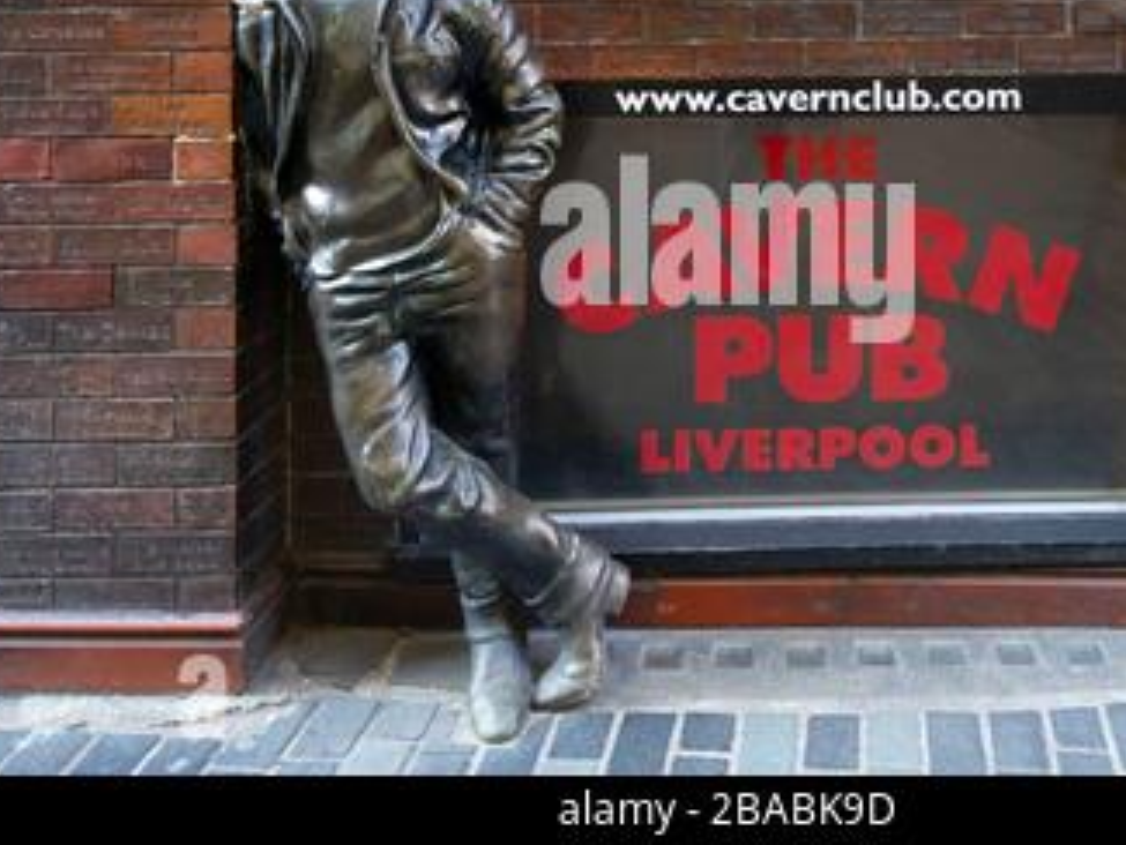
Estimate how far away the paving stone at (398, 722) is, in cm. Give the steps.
Opposite edges: (374, 719), (430, 723)
True span ≈ 14.0 cm
Span in pixels = √((430 - 374)² + (723 - 719)²) = 56 px
Focal length ≈ 1780 px
Depth = focal length × true span / span in pixels = 1780 × 14.0 / 56 = 445.0 cm
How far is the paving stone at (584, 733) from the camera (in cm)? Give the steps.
Opposite edges: (548, 755), (612, 715)
True span ≈ 18.2 cm
Span in pixels = √((612 - 548)² + (755 - 715)²) = 75 px
Depth = focal length × true span / span in pixels = 1780 × 18.2 / 75 = 431.9 cm
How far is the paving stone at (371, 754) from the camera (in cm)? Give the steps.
Opposite edges: (338, 767), (410, 769)
True span ≈ 16.8 cm
Span in pixels = √((410 - 338)² + (769 - 767)²) = 72 px
Depth = focal length × true span / span in pixels = 1780 × 16.8 / 72 = 415.3 cm
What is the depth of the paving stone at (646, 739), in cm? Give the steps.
Opposite edges: (608, 771), (675, 714)
True span ≈ 20.9 cm
Span in pixels = √((675 - 608)² + (771 - 714)²) = 88 px
Depth = focal length × true span / span in pixels = 1780 × 20.9 / 88 = 422.8 cm
